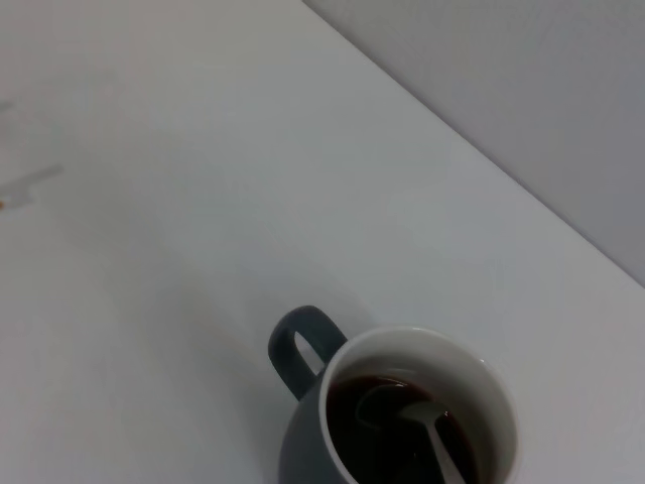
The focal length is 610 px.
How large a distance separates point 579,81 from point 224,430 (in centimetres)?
28.7

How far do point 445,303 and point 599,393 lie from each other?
9.9 cm

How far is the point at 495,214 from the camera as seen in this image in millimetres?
430

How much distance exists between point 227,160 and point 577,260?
24.7cm

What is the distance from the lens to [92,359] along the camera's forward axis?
308mm

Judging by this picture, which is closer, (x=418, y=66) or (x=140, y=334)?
(x=140, y=334)

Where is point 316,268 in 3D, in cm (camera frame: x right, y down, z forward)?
(-0.8, 1.5, 37.0)

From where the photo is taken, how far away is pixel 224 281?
35.1cm

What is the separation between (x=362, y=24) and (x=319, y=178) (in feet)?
0.54

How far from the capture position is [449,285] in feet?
1.25

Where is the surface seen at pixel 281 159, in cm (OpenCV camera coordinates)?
(-3.3, -5.8, 42.3)

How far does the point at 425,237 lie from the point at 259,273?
4.57 inches

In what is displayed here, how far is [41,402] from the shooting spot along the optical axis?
291mm

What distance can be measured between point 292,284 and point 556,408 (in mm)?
164

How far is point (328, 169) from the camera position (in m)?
0.43

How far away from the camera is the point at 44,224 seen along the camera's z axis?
35.3cm

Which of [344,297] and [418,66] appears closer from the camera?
[344,297]

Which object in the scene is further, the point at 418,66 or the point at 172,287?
the point at 418,66

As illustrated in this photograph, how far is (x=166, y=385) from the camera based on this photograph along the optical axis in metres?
0.31

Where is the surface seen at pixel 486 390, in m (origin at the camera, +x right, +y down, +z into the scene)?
(0.064, 0.060, 0.250)

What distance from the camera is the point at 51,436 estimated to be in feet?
0.93
